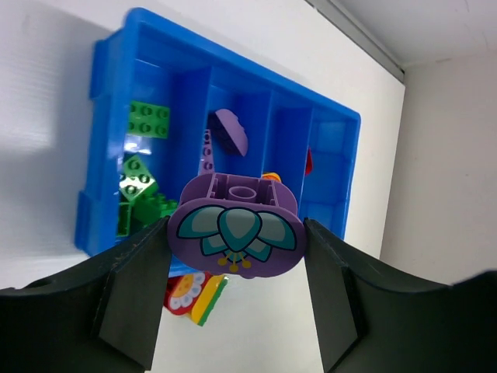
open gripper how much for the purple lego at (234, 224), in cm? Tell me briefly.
A grasp on the purple lego at (234, 224) requires a jaw opening of about 5.8 cm.
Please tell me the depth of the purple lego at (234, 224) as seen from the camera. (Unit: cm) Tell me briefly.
Relative to the camera, the purple lego at (234, 224) sits at a depth of 13.0 cm.
